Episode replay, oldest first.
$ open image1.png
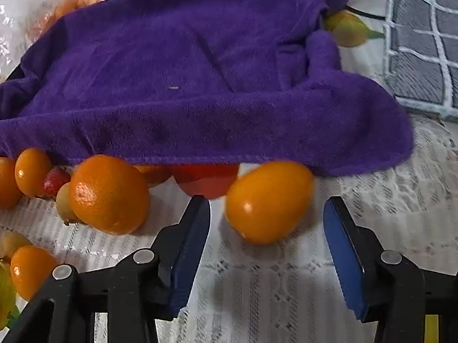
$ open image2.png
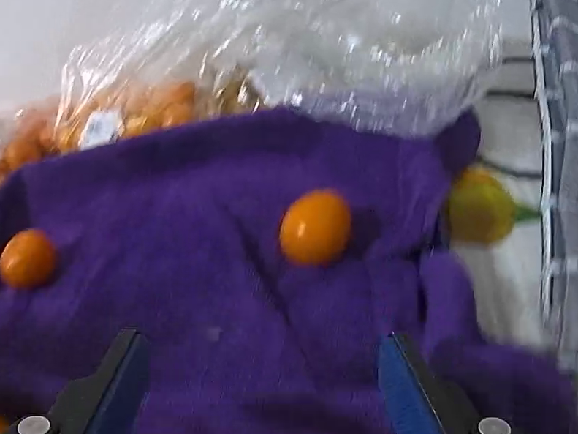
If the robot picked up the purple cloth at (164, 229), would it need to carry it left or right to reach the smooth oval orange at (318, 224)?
right

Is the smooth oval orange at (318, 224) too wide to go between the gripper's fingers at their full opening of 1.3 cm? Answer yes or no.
yes

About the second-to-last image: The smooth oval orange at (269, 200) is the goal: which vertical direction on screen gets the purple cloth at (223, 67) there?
down

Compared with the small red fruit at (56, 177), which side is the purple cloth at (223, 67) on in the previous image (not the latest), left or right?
right

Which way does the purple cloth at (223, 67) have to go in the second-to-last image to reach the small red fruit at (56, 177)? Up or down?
down

